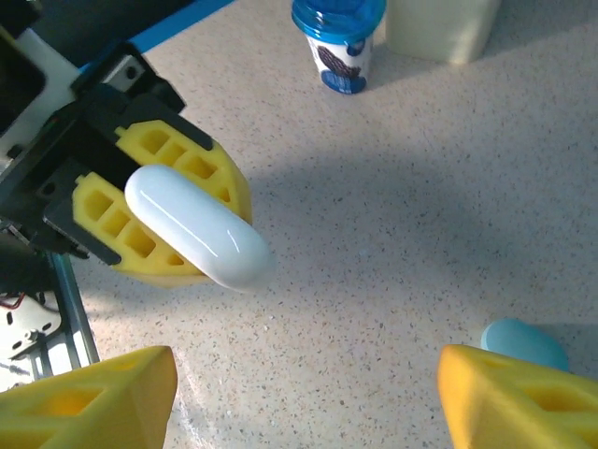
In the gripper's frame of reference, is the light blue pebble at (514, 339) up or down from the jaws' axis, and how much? down by 5.1 inches
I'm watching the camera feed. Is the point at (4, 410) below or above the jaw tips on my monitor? below
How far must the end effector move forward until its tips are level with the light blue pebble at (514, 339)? 5.8 inches
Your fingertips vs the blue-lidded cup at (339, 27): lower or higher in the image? lower
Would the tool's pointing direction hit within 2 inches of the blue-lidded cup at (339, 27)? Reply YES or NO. NO
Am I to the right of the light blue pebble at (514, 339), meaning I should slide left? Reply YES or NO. NO
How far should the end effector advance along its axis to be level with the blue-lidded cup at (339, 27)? 13.5 inches
